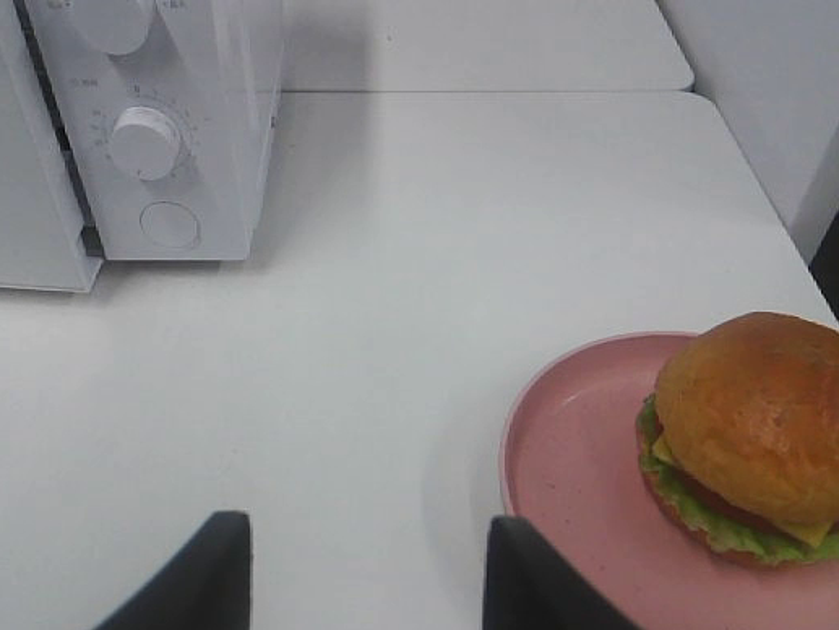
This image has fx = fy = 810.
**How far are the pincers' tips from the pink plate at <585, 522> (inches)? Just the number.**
11.8

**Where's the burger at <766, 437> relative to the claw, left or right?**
right

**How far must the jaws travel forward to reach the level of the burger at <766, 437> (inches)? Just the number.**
7.8

